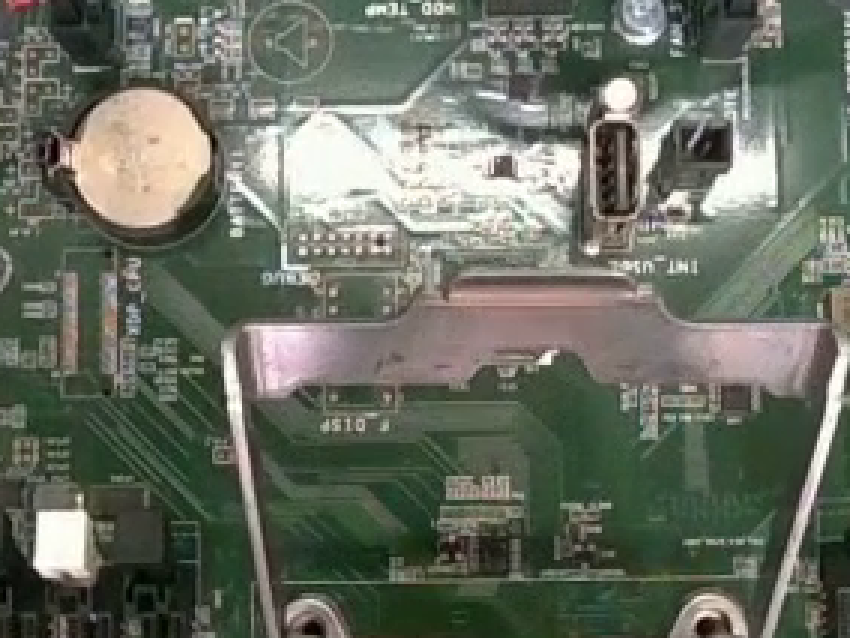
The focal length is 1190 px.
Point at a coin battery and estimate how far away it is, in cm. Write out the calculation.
Pixel: (139, 157)
Edge pixels: (85, 108), (202, 224)
Apparent span = sqrt((202 - 85)**2 + (224 - 108)**2) = 165 px
True span ~ 2.3 cm
Distance from the camera = focal length * true span / apparent span = 1190 * 2.3 / 165 = 16.6 cm
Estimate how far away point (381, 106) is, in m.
0.170
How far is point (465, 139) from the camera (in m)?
0.170
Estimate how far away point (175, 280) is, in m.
0.169
